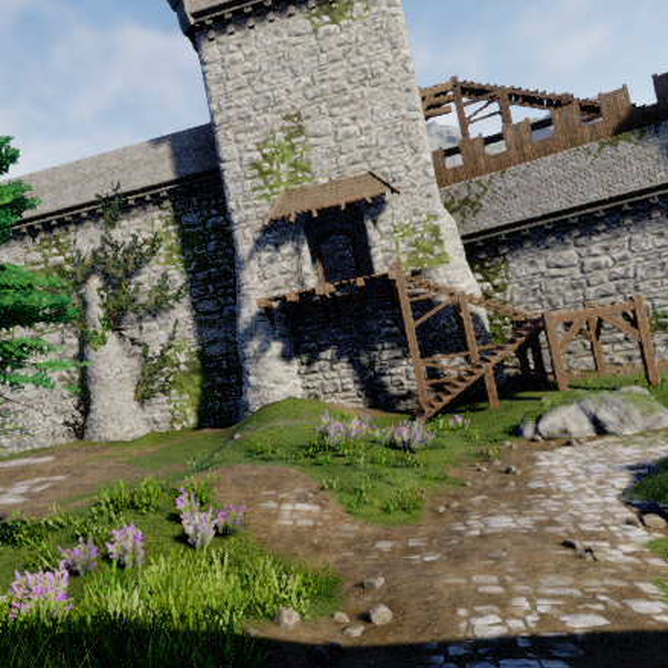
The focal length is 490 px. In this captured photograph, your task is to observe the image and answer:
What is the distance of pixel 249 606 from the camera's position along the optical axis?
601 cm

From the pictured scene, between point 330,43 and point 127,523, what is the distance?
22.6 metres

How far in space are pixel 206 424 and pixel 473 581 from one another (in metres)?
22.1

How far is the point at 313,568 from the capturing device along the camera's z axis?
7956 mm

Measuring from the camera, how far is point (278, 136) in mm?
23449

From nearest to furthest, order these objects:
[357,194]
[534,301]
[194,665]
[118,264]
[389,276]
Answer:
[194,665]
[389,276]
[357,194]
[534,301]
[118,264]

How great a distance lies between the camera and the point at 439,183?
25776 millimetres

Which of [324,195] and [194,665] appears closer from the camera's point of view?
[194,665]

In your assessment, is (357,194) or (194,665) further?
(357,194)

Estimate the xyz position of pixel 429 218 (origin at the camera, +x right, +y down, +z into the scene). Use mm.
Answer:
(4224, -5228, 22960)

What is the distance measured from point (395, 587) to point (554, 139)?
76.4 ft

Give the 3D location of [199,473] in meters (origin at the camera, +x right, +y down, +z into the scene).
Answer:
(-3.79, 3.90, 13.21)

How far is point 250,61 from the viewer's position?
23577 mm

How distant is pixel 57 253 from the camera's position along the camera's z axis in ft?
89.6

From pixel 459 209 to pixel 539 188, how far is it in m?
3.49

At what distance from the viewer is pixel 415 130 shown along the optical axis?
23036 millimetres

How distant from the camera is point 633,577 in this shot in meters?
6.51

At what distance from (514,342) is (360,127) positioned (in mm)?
11938

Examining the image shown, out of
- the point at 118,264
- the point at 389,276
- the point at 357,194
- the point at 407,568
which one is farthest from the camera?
the point at 118,264

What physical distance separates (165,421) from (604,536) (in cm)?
2331

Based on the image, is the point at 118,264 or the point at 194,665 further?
the point at 118,264

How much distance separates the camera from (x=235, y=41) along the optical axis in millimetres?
23649

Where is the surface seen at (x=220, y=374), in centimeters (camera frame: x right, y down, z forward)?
(-639, 226, 2657)
